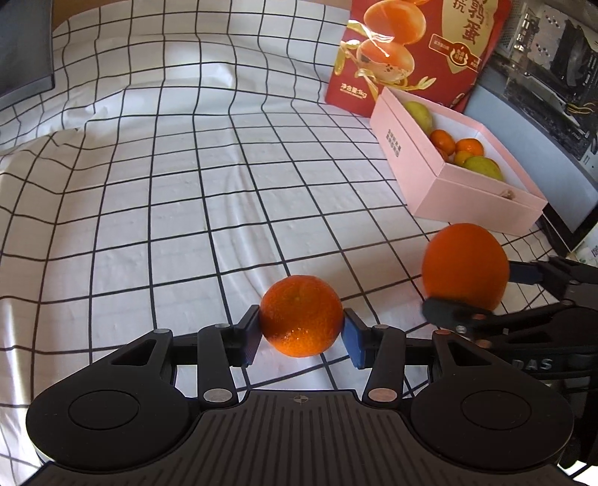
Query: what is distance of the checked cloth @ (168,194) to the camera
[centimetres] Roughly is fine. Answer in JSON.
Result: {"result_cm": 22}
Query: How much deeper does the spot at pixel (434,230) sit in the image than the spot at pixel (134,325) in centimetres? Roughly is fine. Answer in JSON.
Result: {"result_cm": 11}
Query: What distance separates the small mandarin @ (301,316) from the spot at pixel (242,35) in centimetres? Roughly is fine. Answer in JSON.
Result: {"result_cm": 40}
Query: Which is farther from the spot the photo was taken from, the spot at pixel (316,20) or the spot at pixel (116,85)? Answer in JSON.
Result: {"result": "spot at pixel (316,20)"}
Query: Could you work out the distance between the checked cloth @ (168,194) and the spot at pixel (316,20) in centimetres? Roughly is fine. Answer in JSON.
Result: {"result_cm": 35}
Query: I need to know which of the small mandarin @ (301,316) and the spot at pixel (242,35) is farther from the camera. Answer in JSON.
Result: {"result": "spot at pixel (242,35)"}
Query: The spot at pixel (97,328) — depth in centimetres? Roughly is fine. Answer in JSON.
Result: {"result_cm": 14}
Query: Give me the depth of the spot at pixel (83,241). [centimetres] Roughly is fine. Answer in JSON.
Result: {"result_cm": 17}
